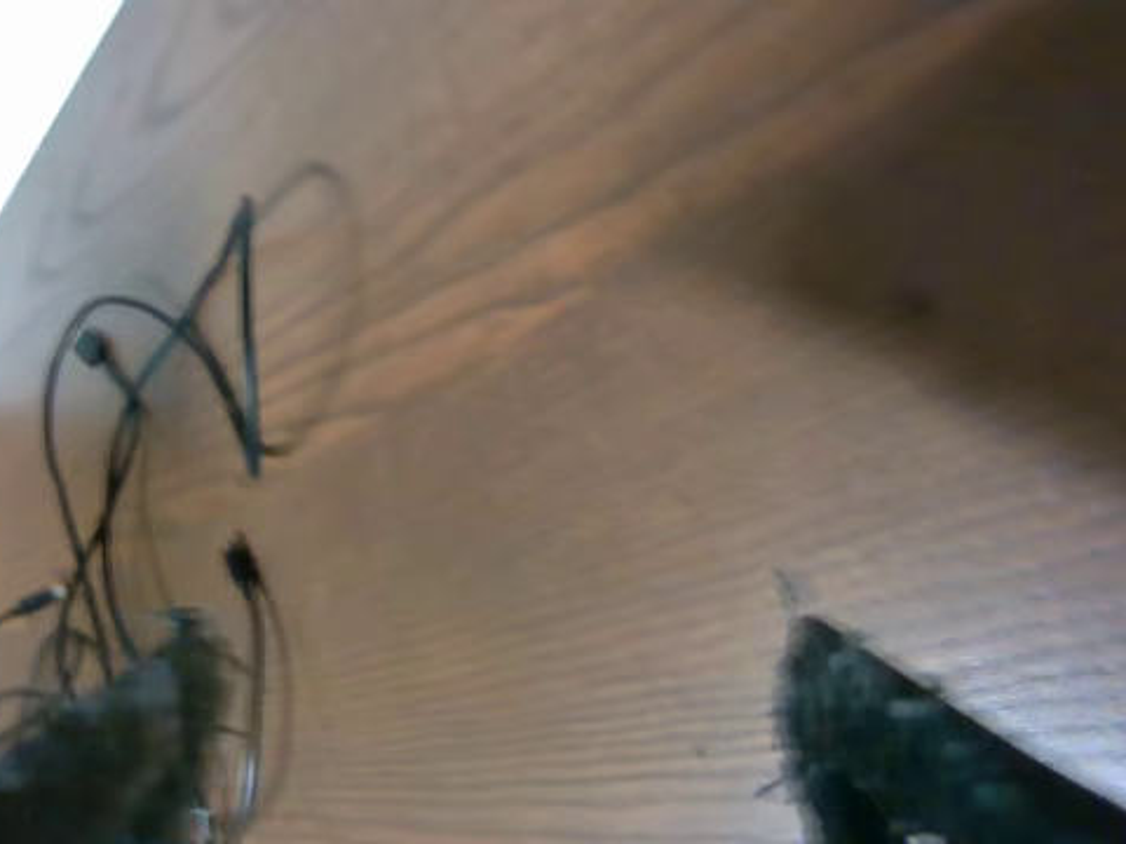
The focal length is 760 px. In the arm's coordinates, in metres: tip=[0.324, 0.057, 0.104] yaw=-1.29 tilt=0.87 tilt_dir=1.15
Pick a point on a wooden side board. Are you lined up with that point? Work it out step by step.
Wooden side board: at (749, 294)
Spot straight below the gripper: (813, 599)
Gap right in the image ~ -0.013 m
Gap up in the image ~ 0.075 m
Image right, in the arm's axes = (cos(yaw), sin(yaw)) = (cos(-1.29), sin(-1.29)) = (0.277, -0.961)
Image up, in the arm's axes = (-sin(yaw), cos(yaw)) = (0.961, 0.277)
Move = gap right * image right + gap up * image up = -0.013 * (0.277, -0.961) + 0.075 * (0.961, 0.277) = (0.068, 0.033) m
New position = tip + move = (0.324, 0.057) + (0.068, 0.033) = (0.392, 0.090) m
Length of the move = sqrt(0.068**2 + 0.033**2) = 0.076 m
Lined up (within 0.02 m)? 0.076 >= 0.02, so no
